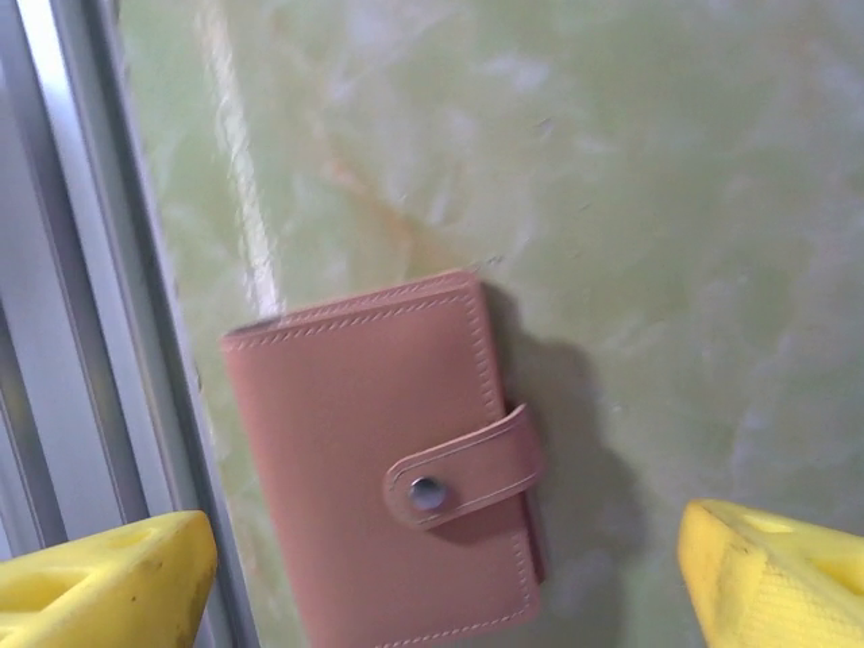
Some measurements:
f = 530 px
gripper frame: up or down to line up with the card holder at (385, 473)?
The gripper should go down.
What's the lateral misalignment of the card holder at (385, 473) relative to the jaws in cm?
Maybe 1.6 cm left.
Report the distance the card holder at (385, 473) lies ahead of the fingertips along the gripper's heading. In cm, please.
4.9 cm.
